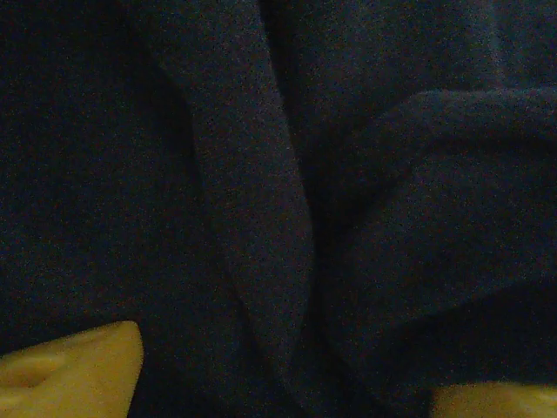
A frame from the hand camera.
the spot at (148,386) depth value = 9.9 centimetres
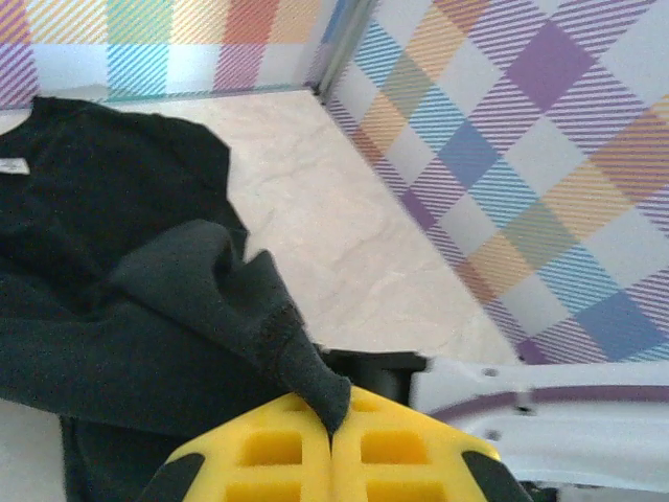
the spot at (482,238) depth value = 72.4 centimetres
